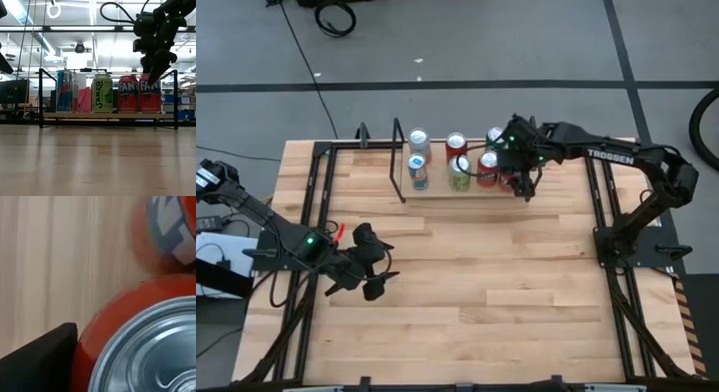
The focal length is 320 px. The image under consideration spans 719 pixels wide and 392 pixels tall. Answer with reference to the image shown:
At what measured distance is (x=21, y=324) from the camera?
24.1 centimetres

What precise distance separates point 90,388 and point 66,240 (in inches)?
6.84

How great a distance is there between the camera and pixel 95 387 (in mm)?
78

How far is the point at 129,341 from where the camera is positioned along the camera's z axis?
0.077 m

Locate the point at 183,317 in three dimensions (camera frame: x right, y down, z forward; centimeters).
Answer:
(2.1, 0.6, 7.7)

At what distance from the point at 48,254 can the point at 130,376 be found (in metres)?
0.173

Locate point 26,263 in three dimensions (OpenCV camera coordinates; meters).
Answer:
(-0.050, -0.022, 0.239)

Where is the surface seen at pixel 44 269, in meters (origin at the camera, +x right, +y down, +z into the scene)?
(-0.037, -0.018, 0.240)

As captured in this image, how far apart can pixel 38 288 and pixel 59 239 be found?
3.9 cm

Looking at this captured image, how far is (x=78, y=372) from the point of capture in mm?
85

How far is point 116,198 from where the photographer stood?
19.5 centimetres

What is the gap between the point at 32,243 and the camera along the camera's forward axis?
23.8cm

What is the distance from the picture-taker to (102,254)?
0.197 metres

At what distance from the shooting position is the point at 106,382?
7.8cm

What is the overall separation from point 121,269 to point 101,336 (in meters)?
0.119

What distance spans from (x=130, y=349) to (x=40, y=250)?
0.174 meters

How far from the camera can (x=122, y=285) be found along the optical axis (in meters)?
0.198

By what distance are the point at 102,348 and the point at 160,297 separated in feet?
0.062
